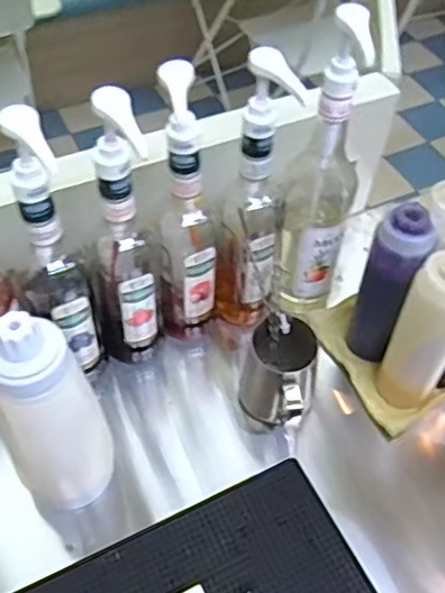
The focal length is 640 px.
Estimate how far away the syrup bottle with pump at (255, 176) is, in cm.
71.6
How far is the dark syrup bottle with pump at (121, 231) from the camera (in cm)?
66.7
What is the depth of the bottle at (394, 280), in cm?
72.9
